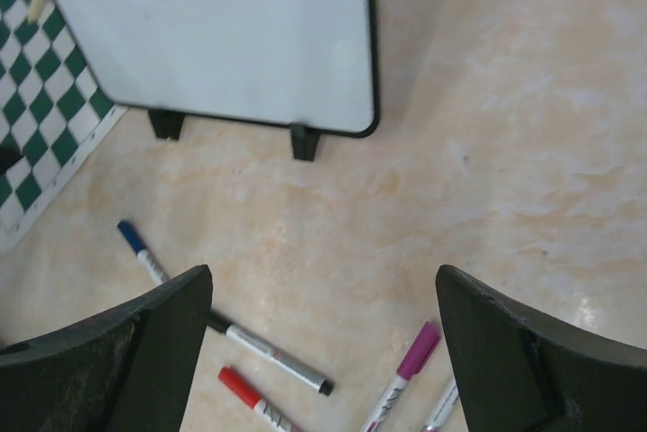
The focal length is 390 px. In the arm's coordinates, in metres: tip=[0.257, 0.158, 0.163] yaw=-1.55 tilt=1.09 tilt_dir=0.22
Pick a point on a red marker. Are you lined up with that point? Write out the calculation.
Red marker: pixel (229, 377)
Going straight down, the gripper lands at: (401, 282)
Offset right in the picture ≈ -0.144 m
Offset up in the picture ≈ -0.078 m
Picture right, in the arm's axes = (cos(yaw), sin(yaw)) = (cos(-1.55), sin(-1.55)) = (0.021, -1.000)
Picture up, in the arm's axes = (-sin(yaw), cos(yaw)) = (1.000, 0.021)
Move = offset right × picture right + offset up × picture up = -0.144 × (0.021, -1.000) + (-0.078) × (1.000, 0.021) = (-0.081, 0.142) m
Goal = tip + move = (0.257, 0.158) + (-0.081, 0.142) = (0.176, 0.300) m
Length of the move = √((-0.081)² + 0.142²) = 0.163 m
Lined up (within 0.02 m)? 0.163 ≥ 0.02, so no
